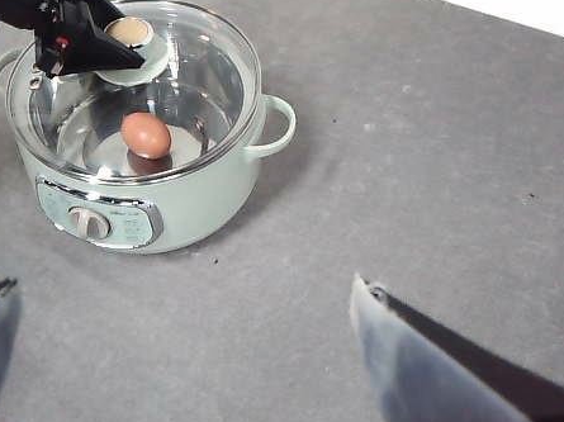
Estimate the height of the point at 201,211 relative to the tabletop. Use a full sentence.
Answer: The point at 201,211 is 7.1 centimeters above the tabletop.
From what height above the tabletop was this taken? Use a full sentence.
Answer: The lens's height over the tabletop is 51.4 centimeters.
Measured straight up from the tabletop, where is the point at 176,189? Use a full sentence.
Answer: Relative to the tabletop, the height of the point at 176,189 is 11.5 centimeters.
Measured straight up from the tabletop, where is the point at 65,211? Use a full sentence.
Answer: Measured up from the tabletop, the point at 65,211 is at 8.3 centimeters.
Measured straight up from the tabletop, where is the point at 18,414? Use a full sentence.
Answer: Relative to the tabletop, the height of the point at 18,414 is 0.0 centimeters.
